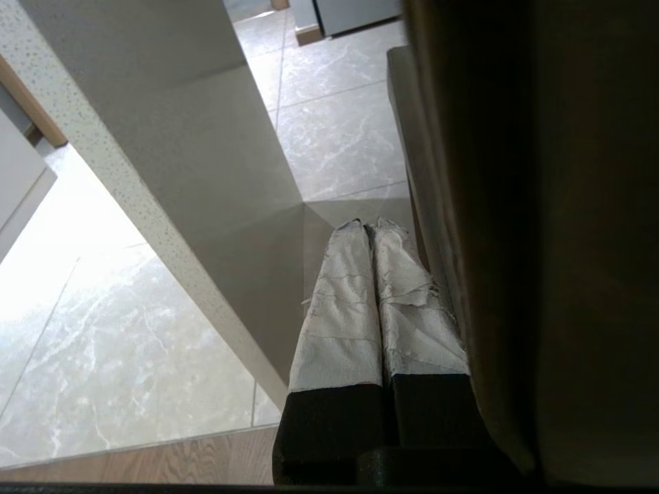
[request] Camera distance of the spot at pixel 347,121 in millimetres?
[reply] 1325
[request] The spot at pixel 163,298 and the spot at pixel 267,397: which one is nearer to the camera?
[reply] spot at pixel 267,397
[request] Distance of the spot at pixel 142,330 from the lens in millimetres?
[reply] 1033
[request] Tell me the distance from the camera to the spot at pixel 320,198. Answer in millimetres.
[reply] 1143
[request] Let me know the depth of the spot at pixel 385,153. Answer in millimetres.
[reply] 1179
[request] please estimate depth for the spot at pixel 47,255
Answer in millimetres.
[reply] 1356
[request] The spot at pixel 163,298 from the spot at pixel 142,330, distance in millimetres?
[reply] 89
